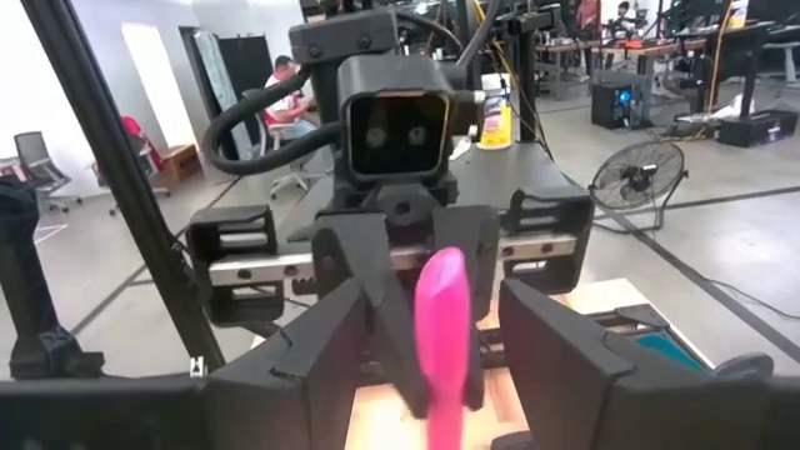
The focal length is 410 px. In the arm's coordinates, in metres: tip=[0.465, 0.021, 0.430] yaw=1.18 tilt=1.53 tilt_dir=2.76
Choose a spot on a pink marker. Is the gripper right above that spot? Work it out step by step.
Pink marker: at (443, 305)
Where the gripper would land: (434, 296)
Gap right in the picture ≈ 0.002 m
Gap up in the picture ≈ -0.004 m
Picture right, in the arm's axes = (cos(yaw), sin(yaw)) = (cos(1.18), sin(1.18)) = (0.381, 0.925)
Picture up, in the arm's axes = (-sin(yaw), cos(yaw)) = (-0.925, 0.381)
Move = gap right × picture right + gap up × picture up = 0.002 × (0.381, 0.925) + (-0.004) × (-0.925, 0.381) = (0.004, 0.000) m
Target = tip + move = (0.465, 0.021) + (0.004, 0.000) = (0.469, 0.021) m
Distance to move = √(0.004² + 0.000²) = 0.004 m
Lined up (within 0.02 m)? 0.004 < 0.02, so yes
